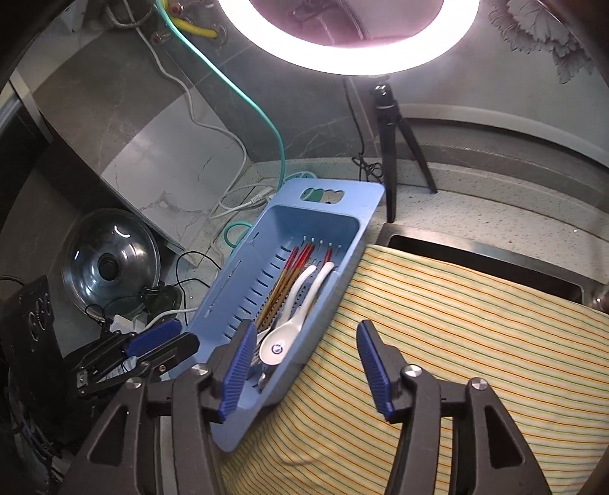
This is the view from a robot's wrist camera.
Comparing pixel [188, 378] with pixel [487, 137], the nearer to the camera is pixel [188, 378].
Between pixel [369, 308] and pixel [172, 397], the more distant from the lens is pixel [369, 308].
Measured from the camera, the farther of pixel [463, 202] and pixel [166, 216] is pixel [166, 216].
